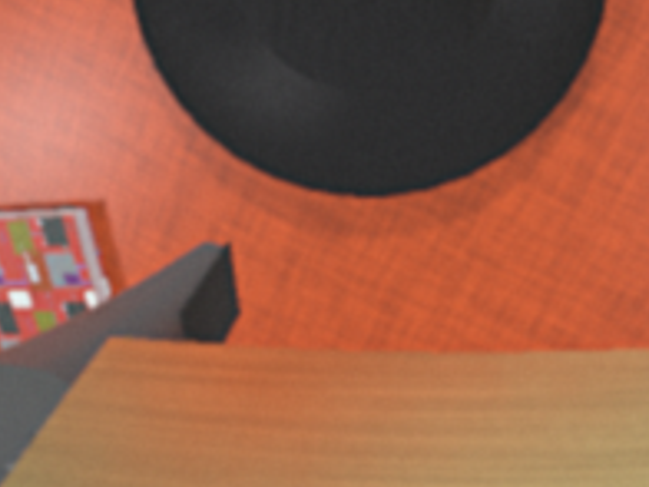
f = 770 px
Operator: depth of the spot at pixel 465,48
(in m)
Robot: About 0.333 m
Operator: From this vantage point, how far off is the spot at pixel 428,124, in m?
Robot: About 0.344 m
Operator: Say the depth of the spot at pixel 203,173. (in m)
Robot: About 0.391 m
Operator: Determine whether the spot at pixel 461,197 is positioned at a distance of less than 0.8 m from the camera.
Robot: Yes
